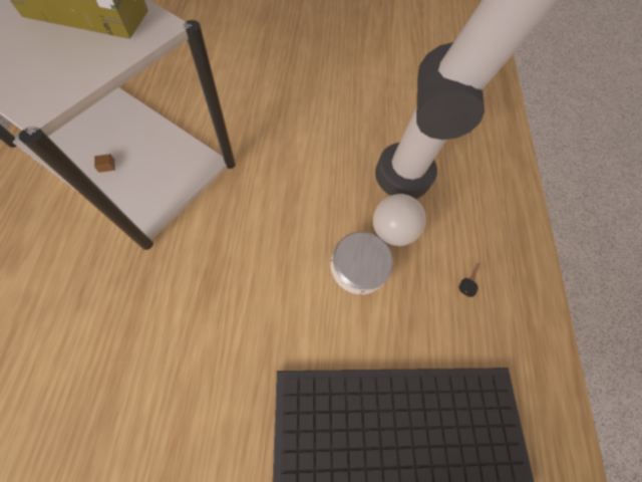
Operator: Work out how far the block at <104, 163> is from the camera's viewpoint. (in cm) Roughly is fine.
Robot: 47
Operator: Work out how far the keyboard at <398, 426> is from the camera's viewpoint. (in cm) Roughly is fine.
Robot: 38
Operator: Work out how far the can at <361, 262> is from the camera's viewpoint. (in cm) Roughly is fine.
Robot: 44
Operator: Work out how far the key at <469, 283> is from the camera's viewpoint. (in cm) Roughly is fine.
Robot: 47
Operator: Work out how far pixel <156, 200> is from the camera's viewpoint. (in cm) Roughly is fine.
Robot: 47
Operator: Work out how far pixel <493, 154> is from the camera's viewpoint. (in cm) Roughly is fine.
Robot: 58
